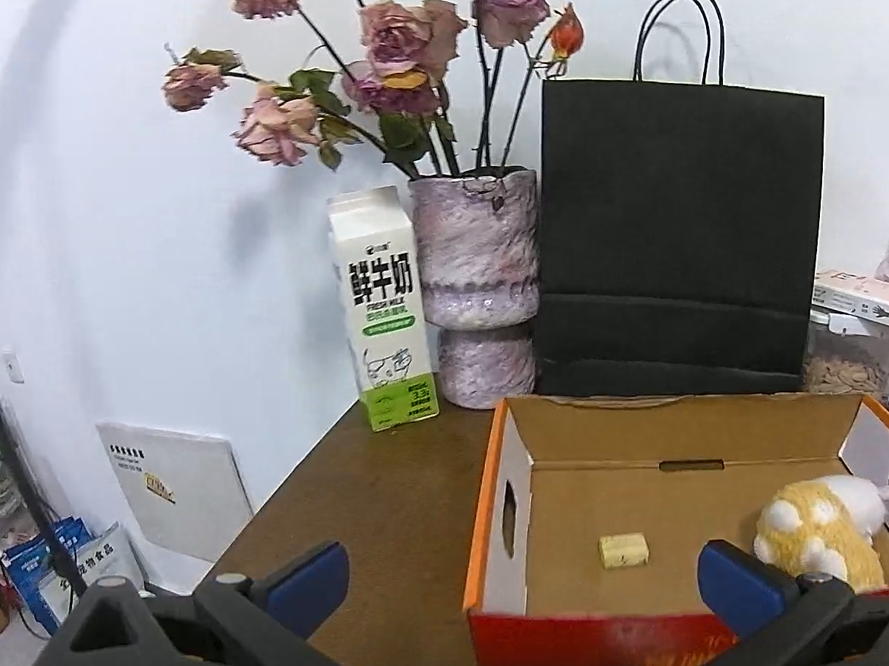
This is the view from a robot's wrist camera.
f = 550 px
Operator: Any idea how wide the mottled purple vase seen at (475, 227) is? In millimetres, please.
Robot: 111
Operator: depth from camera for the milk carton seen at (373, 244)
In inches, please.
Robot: 18.4
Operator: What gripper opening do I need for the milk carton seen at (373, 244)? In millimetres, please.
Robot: 71
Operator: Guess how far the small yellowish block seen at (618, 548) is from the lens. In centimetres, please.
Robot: 36.5
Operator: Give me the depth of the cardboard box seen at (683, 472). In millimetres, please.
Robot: 458
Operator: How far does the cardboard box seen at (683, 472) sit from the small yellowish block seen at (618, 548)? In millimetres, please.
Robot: 126
